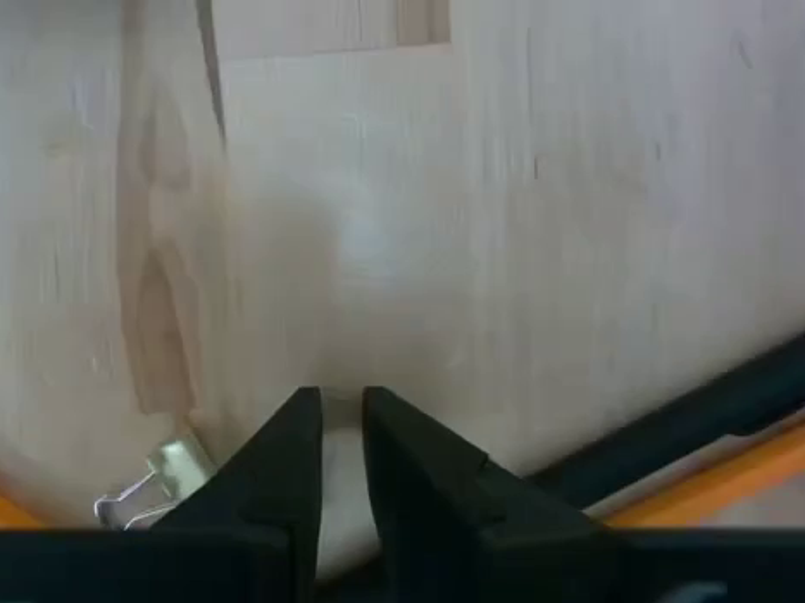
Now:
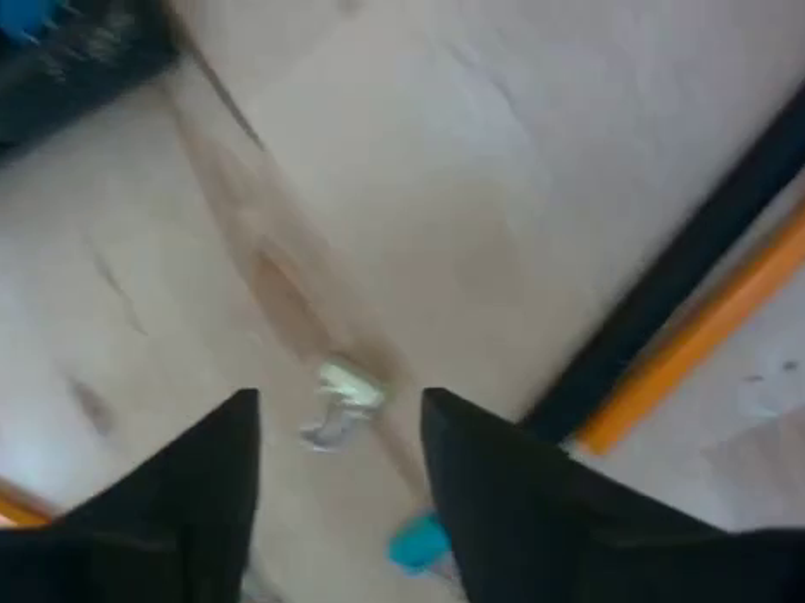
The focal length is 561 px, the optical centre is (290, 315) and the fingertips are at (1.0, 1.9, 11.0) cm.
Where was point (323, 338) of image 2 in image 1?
[185, 395]
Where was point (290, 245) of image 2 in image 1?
[197, 267]
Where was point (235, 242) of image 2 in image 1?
[129, 229]
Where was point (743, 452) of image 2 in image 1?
out of view
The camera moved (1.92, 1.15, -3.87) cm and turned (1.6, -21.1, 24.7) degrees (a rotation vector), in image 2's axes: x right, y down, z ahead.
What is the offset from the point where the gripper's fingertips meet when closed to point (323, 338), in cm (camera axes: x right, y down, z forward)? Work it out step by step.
Match in image 1: (185, 395)
Lens distortion: small
Corrected for the turn = (185, 395) rotated by (-1.6, 21.1, -24.7) degrees = (435, 404)
Disparity in x = 435 - 323 = 112 px
Pixels from centre = 435 - 290 = 145 px
Depth = (focal length · move right - pixels from centre · move ahead) / disparity = (561 · 1.92 - 145 · (-3.87)) / 112 = (1077.12 - (-561.15)) / 112 = 1638.27 / 112 = 14.6 cm
Right of the camera = (x - centre x) · depth / focal length = (323 - 290) · 14.6 / 561 = 0.9 cm
Down from the camera = (y - centre y) · depth / focal length = (338 - 315) · 14.6 / 561 = 0.6 cm
Offset = (right, down, depth) - fingertips = (0.9, 0.6, 14.6) - (1.0, 1.9, 11.0) = (-0.1, -1.3, 3.6) cm
Between the fingers? no
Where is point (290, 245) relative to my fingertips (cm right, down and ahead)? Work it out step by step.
Match in image 1: (197, 267)
Lens distortion: small
Corrected for the turn = (197, 267) rotated by (-1.6, 21.1, -24.7) degrees = (391, 281)
Disparity in x = 391 - 290 = 101 px
Pixels from centre = 391 - 290 = 101 px
Depth = (focal length · move right - pixels from centre · move ahead) / disparity = (561 · 1.92 - 101 · (-3.87)) / 101 = (1077.12 - (-390.87)) / 101 = 1467.99 / 101 = 14.5 cm
Right of the camera = (x - centre x) · depth / focal length = (290 - 290) · 14.5 / 561 = 0.0 cm
Down from the camera = (y - centre y) · depth / focal length = (245 - 315) · 14.5 / 561 = -1.8 cm
Offset = (right, down, depth) - fingertips = (0.0, -1.8, 14.5) - (1.0, 1.9, 11.0) = (-1.0, -3.7, 3.5) cm
Between the fingers? no
